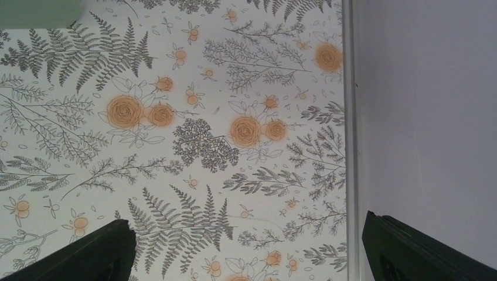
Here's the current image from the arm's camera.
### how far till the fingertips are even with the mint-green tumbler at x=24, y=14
240 millimeters

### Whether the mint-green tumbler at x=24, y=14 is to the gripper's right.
no

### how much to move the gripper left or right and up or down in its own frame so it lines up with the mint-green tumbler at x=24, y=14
264 millimeters to the left, 82 millimeters up

